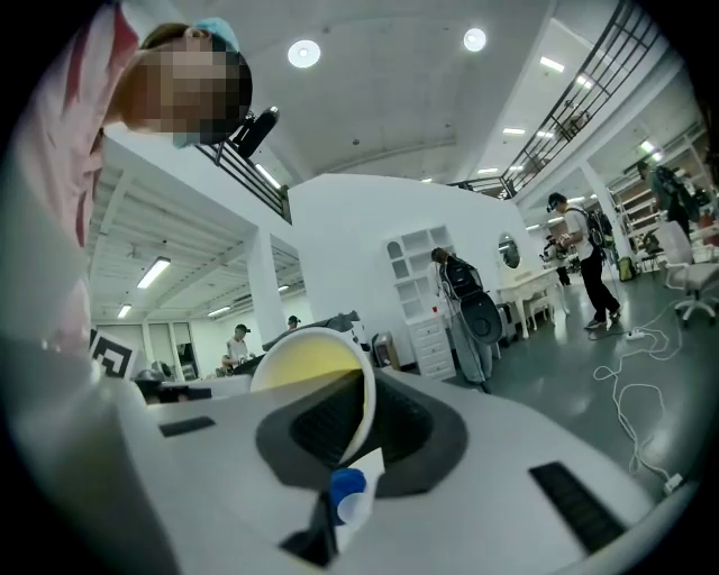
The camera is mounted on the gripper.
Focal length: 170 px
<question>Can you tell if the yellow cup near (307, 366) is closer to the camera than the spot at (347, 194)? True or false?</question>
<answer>True</answer>
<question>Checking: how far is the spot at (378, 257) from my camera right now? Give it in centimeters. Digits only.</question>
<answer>244.0</answer>
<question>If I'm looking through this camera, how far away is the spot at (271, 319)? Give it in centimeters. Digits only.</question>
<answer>158.1</answer>
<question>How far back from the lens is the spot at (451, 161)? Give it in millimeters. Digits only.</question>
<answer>5146</answer>
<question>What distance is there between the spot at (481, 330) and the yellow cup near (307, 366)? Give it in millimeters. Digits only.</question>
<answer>1569</answer>
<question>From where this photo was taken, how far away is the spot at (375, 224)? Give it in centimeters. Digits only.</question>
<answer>249.3</answer>
